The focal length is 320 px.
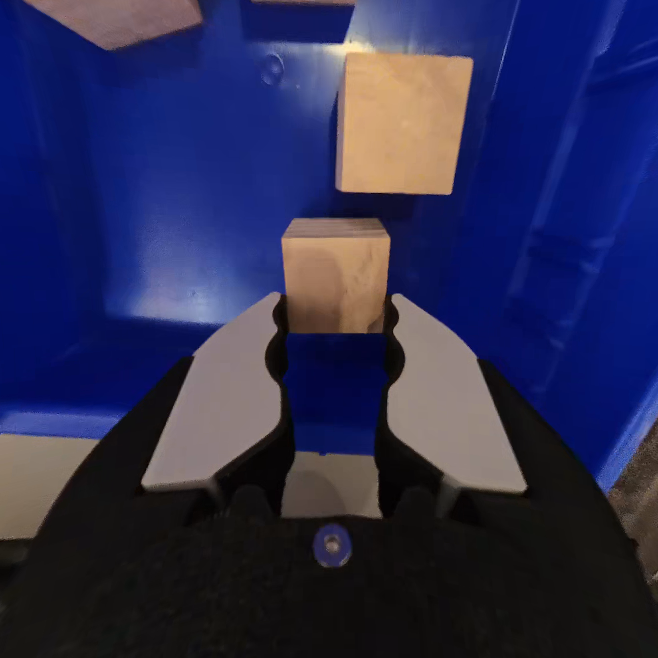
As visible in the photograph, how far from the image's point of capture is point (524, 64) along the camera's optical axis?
4.53 inches

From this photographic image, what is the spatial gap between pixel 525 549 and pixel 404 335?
60 mm

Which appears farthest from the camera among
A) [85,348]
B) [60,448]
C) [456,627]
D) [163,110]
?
[60,448]

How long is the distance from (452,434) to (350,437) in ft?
0.261

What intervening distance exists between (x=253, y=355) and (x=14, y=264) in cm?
11.5

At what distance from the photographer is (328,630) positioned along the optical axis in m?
0.042

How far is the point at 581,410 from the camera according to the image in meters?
0.092

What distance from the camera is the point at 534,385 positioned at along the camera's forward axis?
0.353 ft

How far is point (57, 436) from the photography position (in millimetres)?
137

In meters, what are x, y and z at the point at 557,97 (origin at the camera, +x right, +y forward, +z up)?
(0.074, 0.100, 0.075)

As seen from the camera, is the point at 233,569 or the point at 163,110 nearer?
the point at 233,569

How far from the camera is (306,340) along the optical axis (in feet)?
0.579

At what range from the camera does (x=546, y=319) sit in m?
0.103

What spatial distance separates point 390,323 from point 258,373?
5.2cm

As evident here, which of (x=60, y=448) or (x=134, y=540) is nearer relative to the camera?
(x=134, y=540)

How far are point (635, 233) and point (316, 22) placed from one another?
131mm

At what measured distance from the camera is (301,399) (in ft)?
0.504

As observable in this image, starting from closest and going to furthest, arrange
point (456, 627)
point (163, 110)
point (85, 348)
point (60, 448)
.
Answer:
point (456, 627) < point (163, 110) < point (85, 348) < point (60, 448)

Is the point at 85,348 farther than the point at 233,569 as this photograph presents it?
Yes

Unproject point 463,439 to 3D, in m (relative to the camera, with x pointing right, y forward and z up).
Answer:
(0.029, 0.070, -0.024)

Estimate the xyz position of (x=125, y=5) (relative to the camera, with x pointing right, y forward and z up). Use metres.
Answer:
(-0.063, 0.099, 0.100)

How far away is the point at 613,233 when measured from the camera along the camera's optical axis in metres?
0.083

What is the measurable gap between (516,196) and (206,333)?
15.6cm
